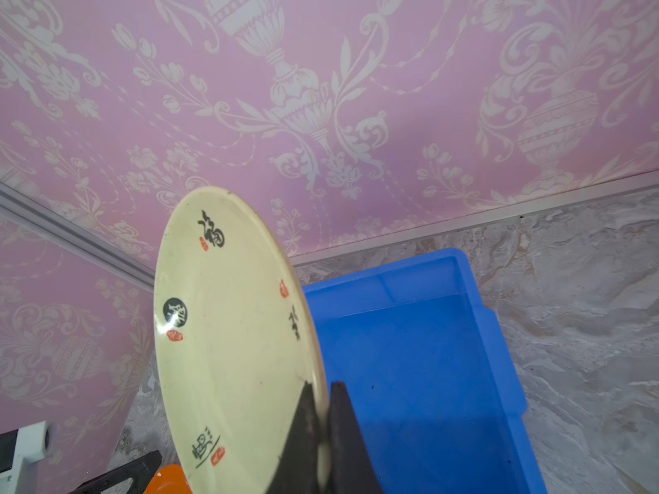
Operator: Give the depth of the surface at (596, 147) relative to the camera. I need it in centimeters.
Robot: The camera is 38.0 cm from the surface at (596, 147).
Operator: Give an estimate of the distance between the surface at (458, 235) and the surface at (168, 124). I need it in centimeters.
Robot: Approximately 46.8 cm.
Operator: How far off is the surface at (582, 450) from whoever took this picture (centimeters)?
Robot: 28.6 cm from the camera.
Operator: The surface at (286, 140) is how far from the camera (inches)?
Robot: Around 15.4 in.
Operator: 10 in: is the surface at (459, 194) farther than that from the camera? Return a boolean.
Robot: true
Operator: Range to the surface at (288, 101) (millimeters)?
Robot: It's about 347 mm away.
